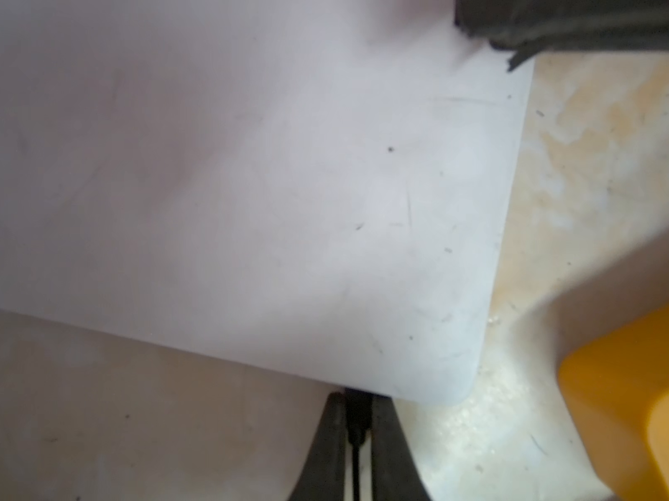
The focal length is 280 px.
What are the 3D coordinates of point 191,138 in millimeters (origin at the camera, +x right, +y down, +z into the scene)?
(-43, -32, 88)

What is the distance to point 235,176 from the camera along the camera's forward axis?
87mm

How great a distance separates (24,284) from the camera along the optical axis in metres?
0.09

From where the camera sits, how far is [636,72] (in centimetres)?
9.1

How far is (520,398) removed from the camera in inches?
3.72

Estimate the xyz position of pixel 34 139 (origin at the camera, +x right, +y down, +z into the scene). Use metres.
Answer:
(-0.090, -0.032, 0.092)

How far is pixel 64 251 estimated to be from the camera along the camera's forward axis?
92 millimetres

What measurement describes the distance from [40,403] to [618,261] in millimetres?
206

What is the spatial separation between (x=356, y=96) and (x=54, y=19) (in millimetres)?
95

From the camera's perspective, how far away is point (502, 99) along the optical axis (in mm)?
81

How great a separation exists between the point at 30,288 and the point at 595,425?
178mm

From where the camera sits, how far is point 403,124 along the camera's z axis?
83 mm

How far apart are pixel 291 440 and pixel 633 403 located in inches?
4.01

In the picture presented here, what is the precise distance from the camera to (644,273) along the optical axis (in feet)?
0.30
